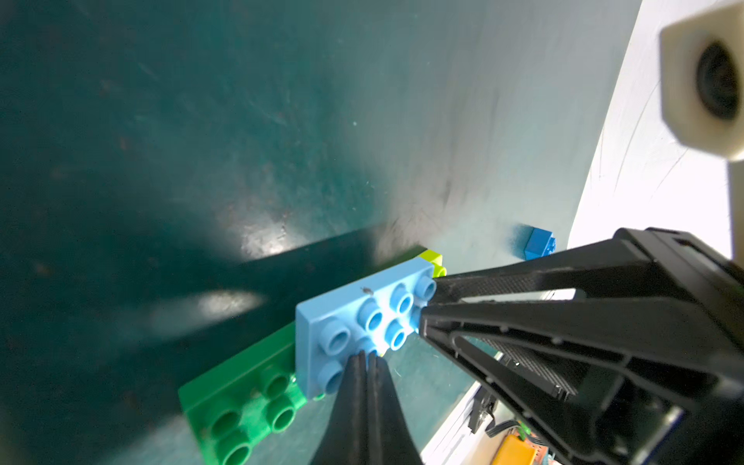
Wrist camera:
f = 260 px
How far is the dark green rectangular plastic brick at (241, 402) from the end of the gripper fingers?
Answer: Around 4.2 centimeters, I'd say.
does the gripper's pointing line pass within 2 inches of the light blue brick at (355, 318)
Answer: Yes.
